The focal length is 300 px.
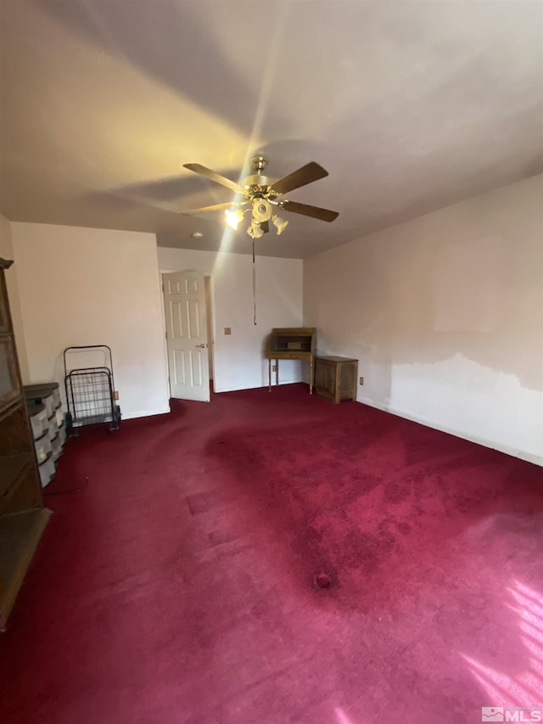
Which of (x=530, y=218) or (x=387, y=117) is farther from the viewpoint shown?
(x=530, y=218)

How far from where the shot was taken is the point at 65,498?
91.5 inches

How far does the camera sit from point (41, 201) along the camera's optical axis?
9.04 feet

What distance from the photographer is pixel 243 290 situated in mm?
5332

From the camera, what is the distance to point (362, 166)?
2234 millimetres

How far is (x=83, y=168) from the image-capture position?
217 cm

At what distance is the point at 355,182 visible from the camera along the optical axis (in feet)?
8.19

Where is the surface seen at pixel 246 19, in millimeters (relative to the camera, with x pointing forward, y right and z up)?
(1115, -94, 1288)

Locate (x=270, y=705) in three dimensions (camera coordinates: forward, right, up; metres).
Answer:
(1.09, 0.00, -1.27)

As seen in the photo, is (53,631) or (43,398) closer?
(53,631)

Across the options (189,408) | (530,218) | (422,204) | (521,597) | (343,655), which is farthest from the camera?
(189,408)

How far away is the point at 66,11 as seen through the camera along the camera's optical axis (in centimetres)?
108

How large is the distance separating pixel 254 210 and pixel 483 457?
3.03 metres

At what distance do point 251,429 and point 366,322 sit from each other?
2319 millimetres

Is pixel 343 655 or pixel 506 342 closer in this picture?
pixel 343 655

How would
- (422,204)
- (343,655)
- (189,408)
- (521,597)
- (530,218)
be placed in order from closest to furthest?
(343,655) → (521,597) → (530,218) → (422,204) → (189,408)

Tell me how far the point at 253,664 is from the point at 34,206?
389 cm

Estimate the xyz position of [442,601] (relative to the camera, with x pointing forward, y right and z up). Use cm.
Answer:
(148, 85, -119)

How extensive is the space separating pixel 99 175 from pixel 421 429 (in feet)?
13.3

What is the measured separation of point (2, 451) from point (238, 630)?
6.14 feet

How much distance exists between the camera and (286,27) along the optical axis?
1.15 meters

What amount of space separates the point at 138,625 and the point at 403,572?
1379mm

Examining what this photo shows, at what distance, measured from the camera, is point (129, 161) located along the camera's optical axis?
209 cm
